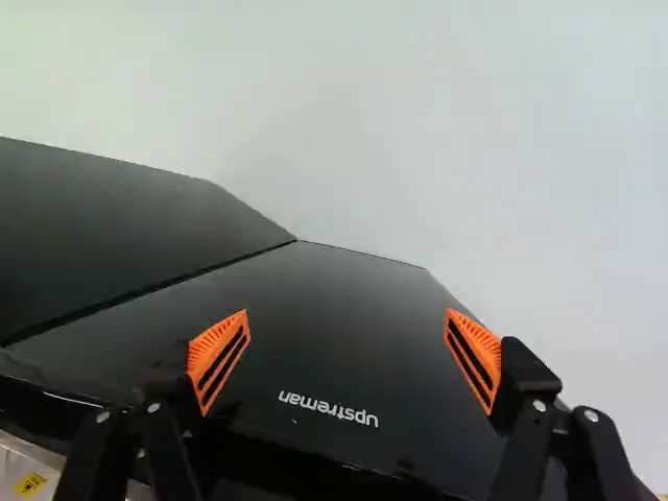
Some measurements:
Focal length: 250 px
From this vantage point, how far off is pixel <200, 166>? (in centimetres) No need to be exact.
About 90 centimetres.

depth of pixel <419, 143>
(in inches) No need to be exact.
About 32 inches.

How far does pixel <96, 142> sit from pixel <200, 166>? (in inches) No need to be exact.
About 18 inches.

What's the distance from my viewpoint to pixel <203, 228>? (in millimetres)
About 515 millimetres.

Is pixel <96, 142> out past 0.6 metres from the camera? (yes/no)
Yes.

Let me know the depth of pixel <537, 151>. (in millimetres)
About 781 millimetres.

